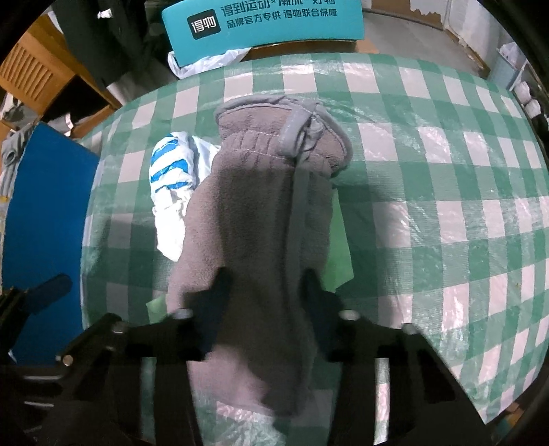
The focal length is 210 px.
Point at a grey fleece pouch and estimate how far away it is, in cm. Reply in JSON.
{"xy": [258, 219], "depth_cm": 10.8}
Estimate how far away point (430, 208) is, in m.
0.129
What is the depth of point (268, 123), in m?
0.106
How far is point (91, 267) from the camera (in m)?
0.166
